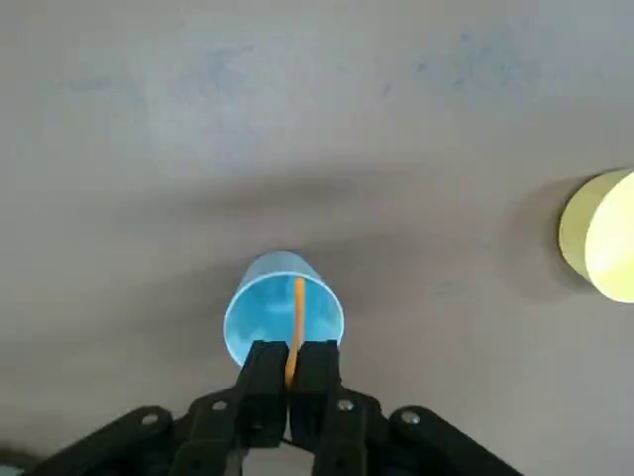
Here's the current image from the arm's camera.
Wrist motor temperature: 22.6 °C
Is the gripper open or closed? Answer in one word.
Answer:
Closed
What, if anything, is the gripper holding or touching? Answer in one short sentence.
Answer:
It is holding a thin orange stick.
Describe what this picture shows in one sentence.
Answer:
A black robot gripper holds a thin orange stick at a light blue cup on a pale, smudged surface, with a yellow cup partly in view on the right.
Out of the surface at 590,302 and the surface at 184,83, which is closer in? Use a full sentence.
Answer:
Comparing the surface at 590,302 and the surface at 184,83, the smaller distance from the camera belongs to the surface at 184,83.
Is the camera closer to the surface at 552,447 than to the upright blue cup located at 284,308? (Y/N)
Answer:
N.
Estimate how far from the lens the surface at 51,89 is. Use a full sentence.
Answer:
The distance between the camera and the surface at 51,89 comes out to 0.261 m.
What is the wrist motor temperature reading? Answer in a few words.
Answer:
22.6 °C
